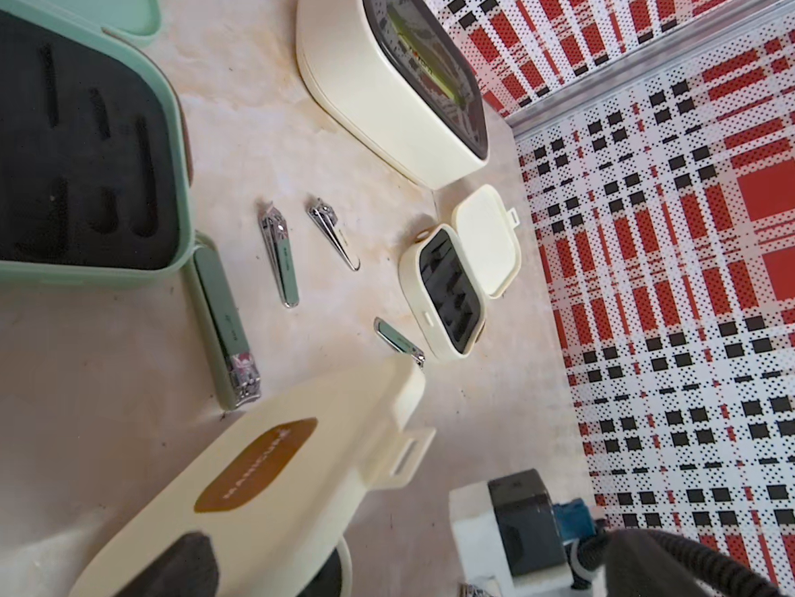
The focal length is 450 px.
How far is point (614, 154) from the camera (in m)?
0.792
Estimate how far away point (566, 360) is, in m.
0.812
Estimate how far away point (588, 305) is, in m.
0.798
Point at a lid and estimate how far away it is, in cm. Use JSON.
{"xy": [485, 224], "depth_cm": 51.6}
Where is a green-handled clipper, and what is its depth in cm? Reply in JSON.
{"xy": [234, 367], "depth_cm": 22.5}
